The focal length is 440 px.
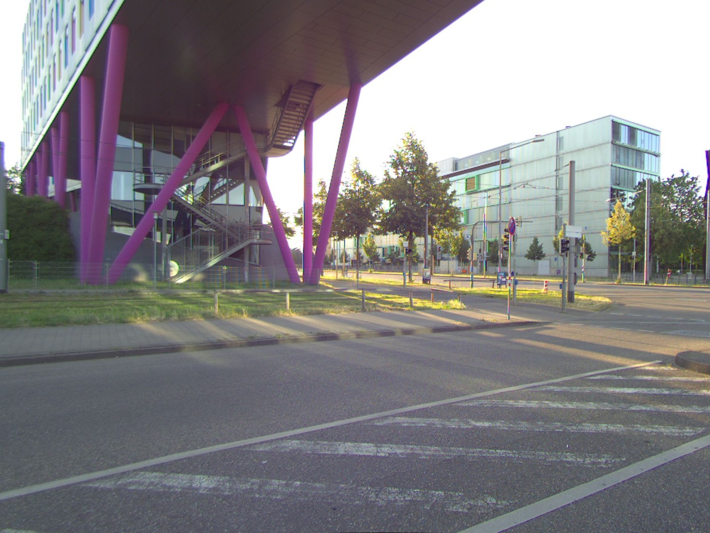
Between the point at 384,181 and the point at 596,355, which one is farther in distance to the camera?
the point at 384,181

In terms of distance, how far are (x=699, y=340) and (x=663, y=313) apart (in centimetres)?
671

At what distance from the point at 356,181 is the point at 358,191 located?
2038 millimetres

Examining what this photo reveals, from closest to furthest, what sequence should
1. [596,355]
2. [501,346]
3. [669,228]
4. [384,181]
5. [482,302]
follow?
[596,355] < [501,346] < [482,302] < [384,181] < [669,228]

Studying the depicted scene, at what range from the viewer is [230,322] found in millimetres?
11138

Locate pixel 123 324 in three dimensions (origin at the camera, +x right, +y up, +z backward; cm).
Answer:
(-528, -129, -1041)

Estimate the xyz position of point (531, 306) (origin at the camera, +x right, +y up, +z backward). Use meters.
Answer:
(7.34, -1.61, -17.65)

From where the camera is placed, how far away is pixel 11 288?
19.6 metres

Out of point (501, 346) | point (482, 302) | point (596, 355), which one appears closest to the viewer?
point (596, 355)

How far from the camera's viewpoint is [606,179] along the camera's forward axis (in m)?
71.0

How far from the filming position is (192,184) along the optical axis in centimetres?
3836

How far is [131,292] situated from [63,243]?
14.1 m

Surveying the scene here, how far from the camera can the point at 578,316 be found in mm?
14956

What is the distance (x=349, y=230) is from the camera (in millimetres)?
48230

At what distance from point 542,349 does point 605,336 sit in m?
3.01

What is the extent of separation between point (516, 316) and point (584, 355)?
6.15 m

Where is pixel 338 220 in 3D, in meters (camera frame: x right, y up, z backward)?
(-2.06, 5.89, -58.47)

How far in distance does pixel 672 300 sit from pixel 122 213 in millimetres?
36259

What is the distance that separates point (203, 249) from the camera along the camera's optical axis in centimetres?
3575

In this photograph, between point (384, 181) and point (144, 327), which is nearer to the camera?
point (144, 327)

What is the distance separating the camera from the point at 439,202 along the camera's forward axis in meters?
38.4

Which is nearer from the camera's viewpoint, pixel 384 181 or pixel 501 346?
pixel 501 346

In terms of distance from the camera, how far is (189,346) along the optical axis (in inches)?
346
